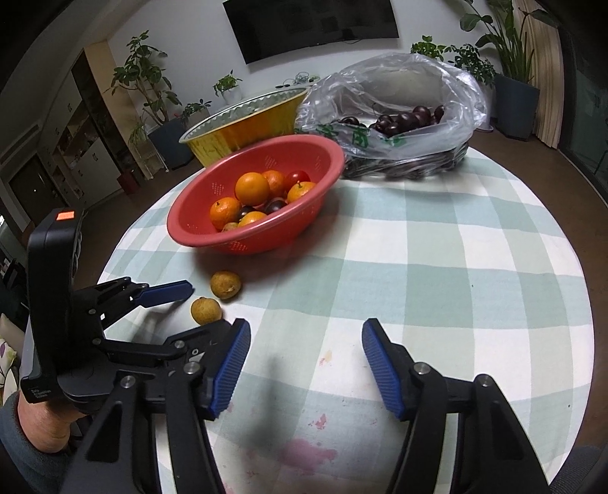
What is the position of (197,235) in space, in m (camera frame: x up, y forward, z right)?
(0.023, 0.176, -0.089)

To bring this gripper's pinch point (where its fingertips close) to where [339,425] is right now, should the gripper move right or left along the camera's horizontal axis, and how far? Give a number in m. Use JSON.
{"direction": "right", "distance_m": 0.020}

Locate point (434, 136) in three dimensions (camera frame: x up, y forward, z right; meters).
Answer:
(0.117, 0.168, 0.119)

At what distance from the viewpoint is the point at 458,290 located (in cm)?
14.9

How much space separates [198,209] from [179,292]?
4.38 inches

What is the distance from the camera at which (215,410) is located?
0.203 feet

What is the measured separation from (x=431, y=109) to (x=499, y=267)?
0.27m

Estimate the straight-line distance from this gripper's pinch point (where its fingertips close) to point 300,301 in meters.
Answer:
0.05

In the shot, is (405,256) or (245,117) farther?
(245,117)

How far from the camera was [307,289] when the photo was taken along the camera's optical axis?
186 mm

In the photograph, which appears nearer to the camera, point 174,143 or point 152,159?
point 174,143

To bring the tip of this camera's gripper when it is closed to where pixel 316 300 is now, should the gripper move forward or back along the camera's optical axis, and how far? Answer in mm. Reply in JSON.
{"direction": "forward", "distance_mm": 48}

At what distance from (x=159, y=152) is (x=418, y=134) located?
271.7 centimetres

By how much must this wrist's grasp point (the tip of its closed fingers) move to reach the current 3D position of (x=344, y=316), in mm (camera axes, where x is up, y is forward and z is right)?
(-2, 33, 27)

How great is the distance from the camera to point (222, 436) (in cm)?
12.2

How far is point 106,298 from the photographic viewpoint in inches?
5.76

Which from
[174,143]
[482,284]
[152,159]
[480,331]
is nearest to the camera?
[480,331]

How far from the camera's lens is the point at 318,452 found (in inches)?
4.17

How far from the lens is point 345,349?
5.78 inches

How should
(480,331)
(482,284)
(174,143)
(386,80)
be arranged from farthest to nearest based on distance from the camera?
(174,143)
(386,80)
(482,284)
(480,331)

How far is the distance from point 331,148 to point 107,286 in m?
0.26

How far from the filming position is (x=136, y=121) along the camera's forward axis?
1.91 metres

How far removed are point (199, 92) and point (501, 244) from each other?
2567mm

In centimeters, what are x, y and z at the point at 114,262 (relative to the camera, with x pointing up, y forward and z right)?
(0.2, 31.6, -34.2)

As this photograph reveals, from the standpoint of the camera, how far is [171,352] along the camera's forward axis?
0.12 metres

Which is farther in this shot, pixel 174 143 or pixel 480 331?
pixel 174 143

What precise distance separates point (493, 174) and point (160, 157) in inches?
111.87
